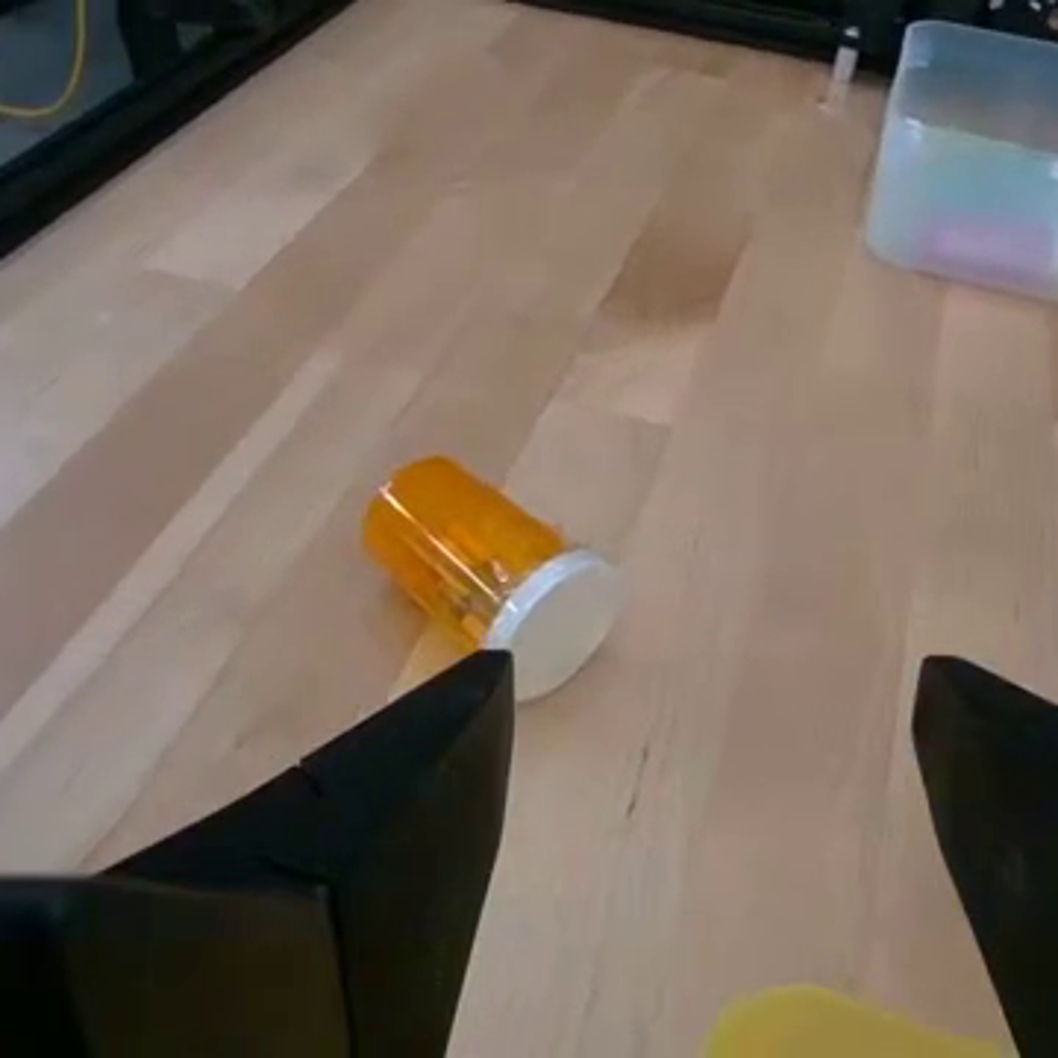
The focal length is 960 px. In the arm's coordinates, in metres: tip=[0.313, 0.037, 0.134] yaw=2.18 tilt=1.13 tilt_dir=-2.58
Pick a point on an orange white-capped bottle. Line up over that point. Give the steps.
Orange white-capped bottle: pixel (483, 559)
Spot straight below the gripper: below the image
Offset right in the image: about -0.040 m
Offset up in the image: about 0.118 m
Image right, in the arm's axes = (cos(yaw), sin(yaw)) = (cos(2.18), sin(2.18)) = (-0.572, 0.820)
Image up, in the arm's axes = (-sin(yaw), cos(yaw)) = (-0.820, -0.572)
Move = offset right * image right + offset up * image up = -0.040 * (-0.572, 0.820) + 0.118 * (-0.820, -0.572) = (-0.074, -0.100) m
Target = tip + move = (0.313, 0.037) + (-0.074, -0.100) = (0.239, -0.063) m
Length of the move = sqrt((-0.074)^2 + (-0.100)^2) = 0.124 m
Lined up before moving (within 0.02 m)? 0.124 >= 0.02, so no
